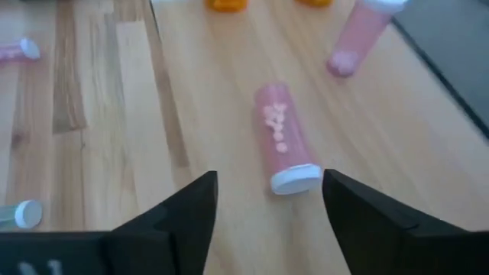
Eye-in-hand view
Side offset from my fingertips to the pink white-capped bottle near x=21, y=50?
Left: 12.5 inches.
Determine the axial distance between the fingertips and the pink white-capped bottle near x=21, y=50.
10.0 inches.
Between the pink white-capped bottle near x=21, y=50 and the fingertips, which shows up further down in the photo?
The fingertips.
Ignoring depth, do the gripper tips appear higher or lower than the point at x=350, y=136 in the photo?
Lower.
